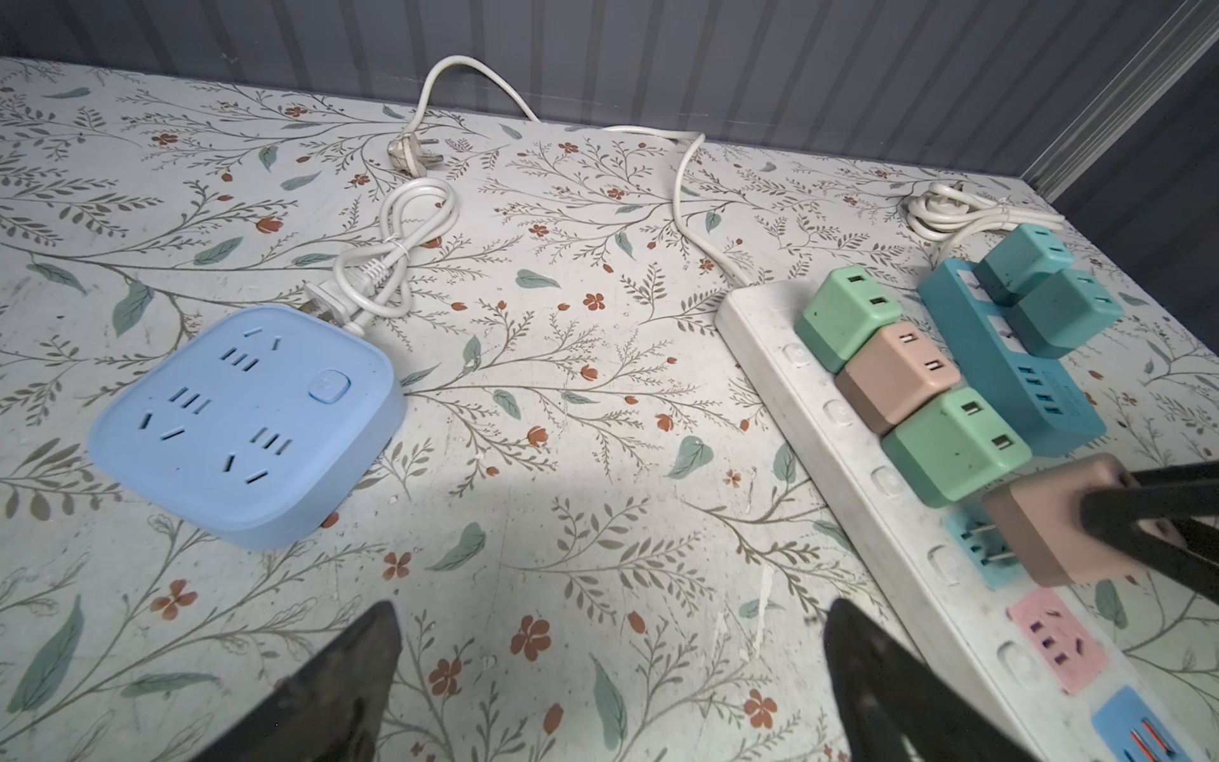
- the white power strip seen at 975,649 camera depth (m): 0.189
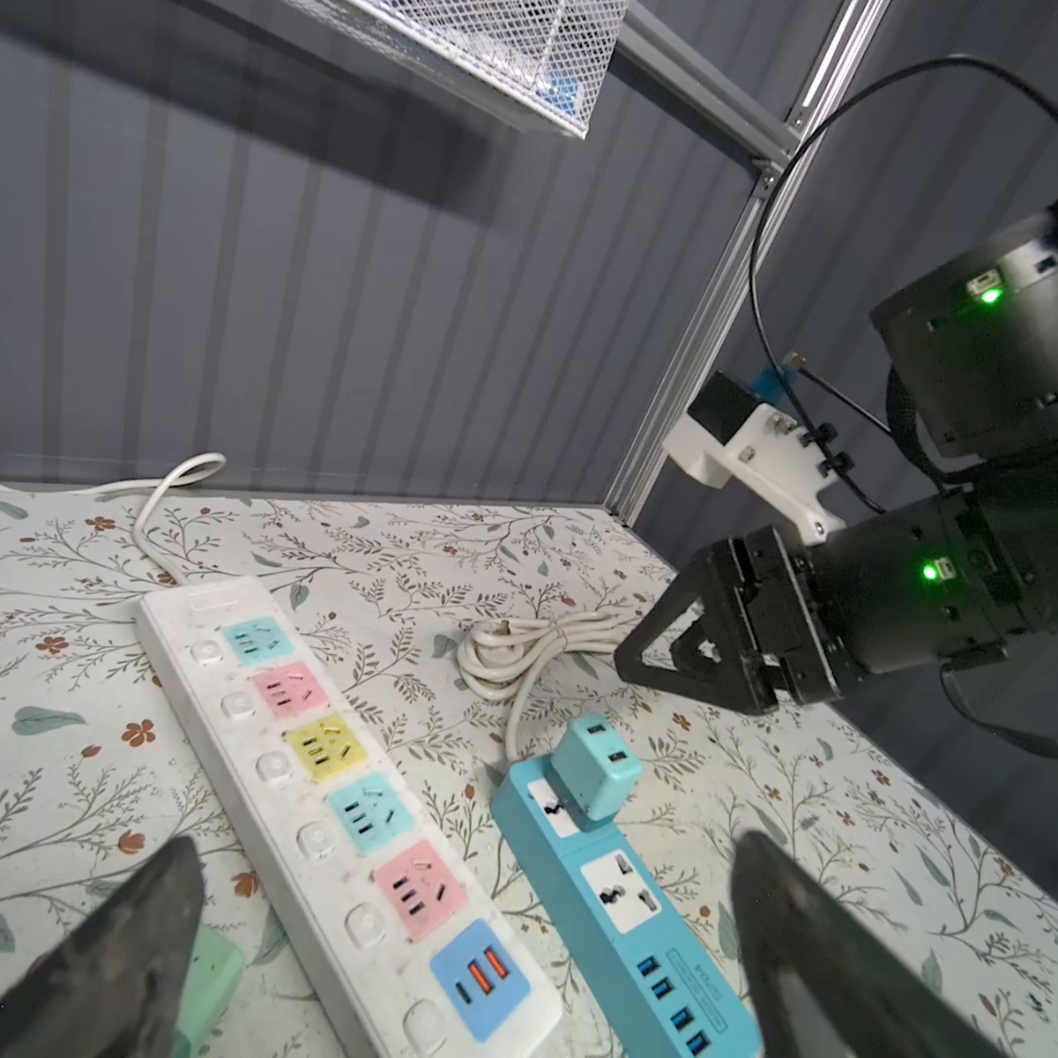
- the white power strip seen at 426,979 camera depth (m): 0.244
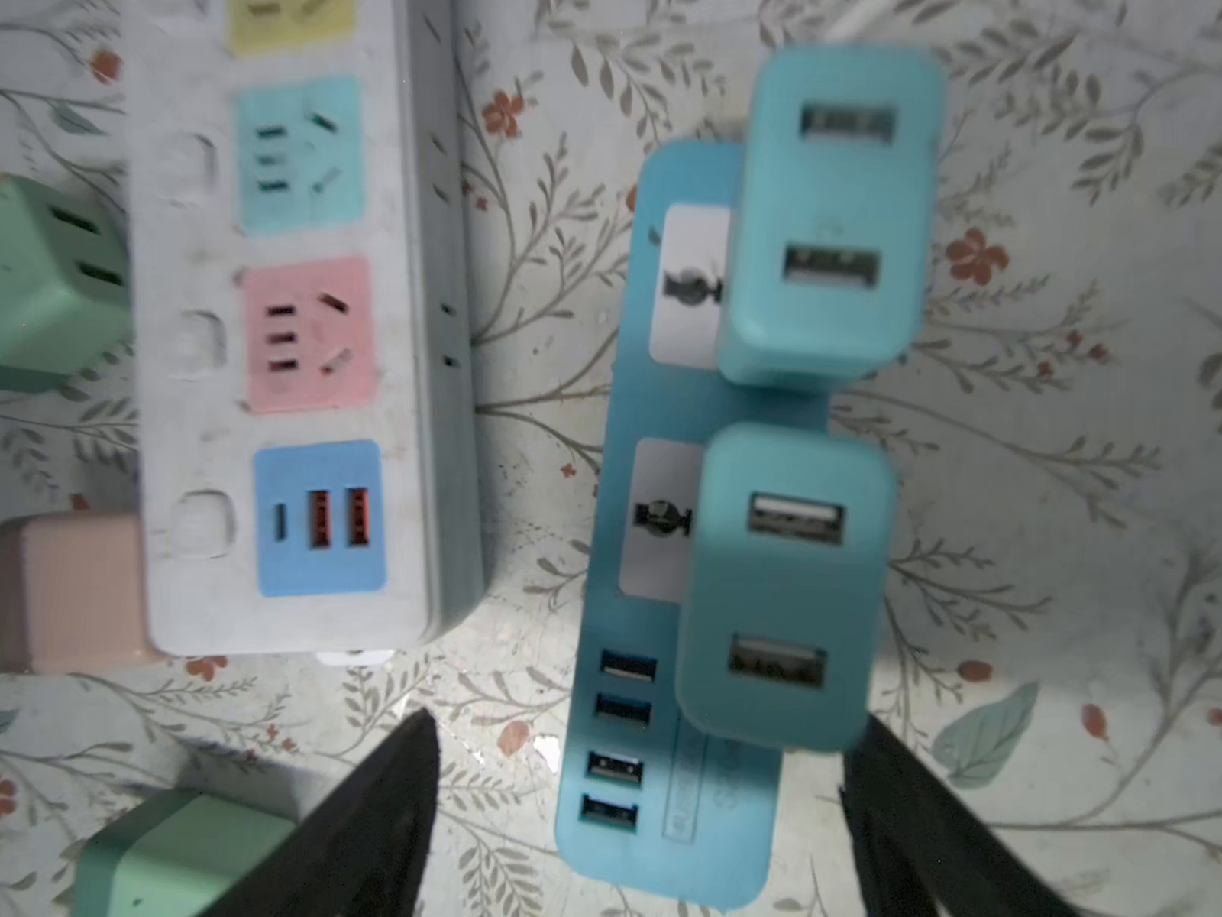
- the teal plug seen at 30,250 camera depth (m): 0.140
